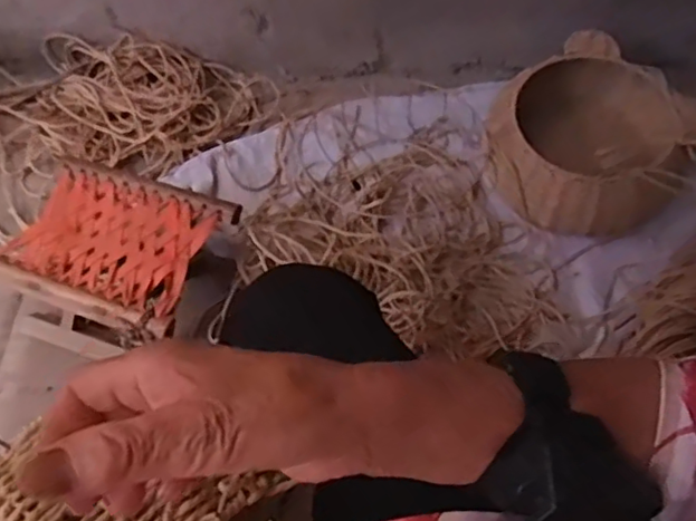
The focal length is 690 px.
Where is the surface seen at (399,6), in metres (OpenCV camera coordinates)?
(0.092, -0.458, 1.269)

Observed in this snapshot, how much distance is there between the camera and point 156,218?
3.171 feet

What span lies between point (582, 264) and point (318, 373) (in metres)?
0.992

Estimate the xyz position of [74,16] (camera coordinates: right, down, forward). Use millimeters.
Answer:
(-498, -444, 1264)

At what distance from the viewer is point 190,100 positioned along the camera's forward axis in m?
1.290

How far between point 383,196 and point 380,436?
3.060 feet

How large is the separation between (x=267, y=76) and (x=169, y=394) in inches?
47.34

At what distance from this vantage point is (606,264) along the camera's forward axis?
1189mm

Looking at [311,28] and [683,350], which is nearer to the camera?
[683,350]

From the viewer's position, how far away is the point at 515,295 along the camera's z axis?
3.606ft

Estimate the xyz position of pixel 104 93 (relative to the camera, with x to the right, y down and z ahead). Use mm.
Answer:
(-465, -318, 1319)

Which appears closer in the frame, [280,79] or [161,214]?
[161,214]

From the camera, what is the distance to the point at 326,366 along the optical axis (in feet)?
0.865

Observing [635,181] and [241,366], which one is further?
[635,181]

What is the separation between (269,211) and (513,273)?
16.41 inches

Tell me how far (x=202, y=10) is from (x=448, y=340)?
74.8cm

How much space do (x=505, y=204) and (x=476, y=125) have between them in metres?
0.156

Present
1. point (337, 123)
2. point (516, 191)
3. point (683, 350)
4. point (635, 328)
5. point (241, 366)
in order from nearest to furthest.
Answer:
1. point (241, 366)
2. point (683, 350)
3. point (635, 328)
4. point (516, 191)
5. point (337, 123)

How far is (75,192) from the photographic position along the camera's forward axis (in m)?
0.995

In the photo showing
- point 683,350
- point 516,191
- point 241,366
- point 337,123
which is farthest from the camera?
point 337,123

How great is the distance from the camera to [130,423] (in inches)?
9.30

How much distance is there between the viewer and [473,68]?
56.21 inches

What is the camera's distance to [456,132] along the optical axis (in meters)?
1.303
